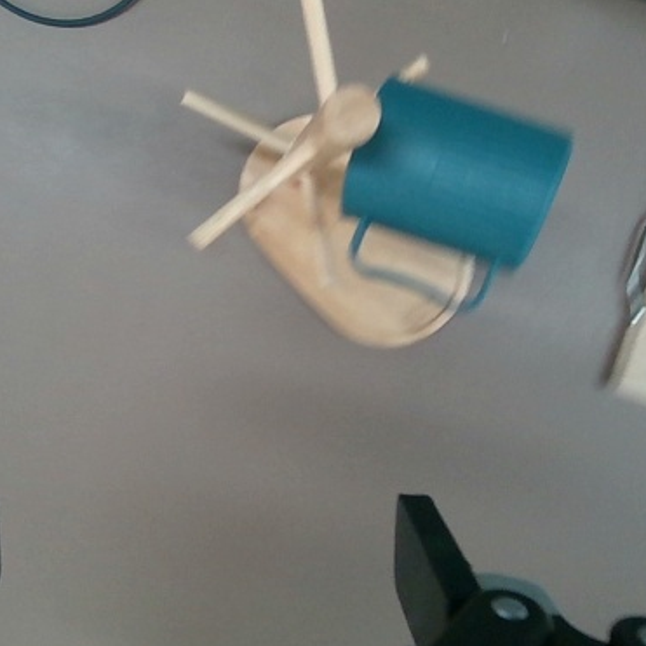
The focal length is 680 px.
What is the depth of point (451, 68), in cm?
57.0
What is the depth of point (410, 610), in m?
0.137
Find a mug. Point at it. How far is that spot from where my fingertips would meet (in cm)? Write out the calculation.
Where the fingertips would meet: pixel (196, 534), depth: about 16.4 cm
Mug: pixel (460, 174), depth: about 32.2 cm
Ahead = object depth - fingertip depth = 32.2 - 16.4 = 15.8 cm
Right of the fingertips: about 11.6 cm
Down from the fingertips: about -11.2 cm
Straight-line distance = sqrt(ahead^2 + right^2 + down^2) = sqrt(15.8^2 + 11.6^2 + (-11.2)^2) = 22.6 cm
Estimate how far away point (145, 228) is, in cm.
57.4
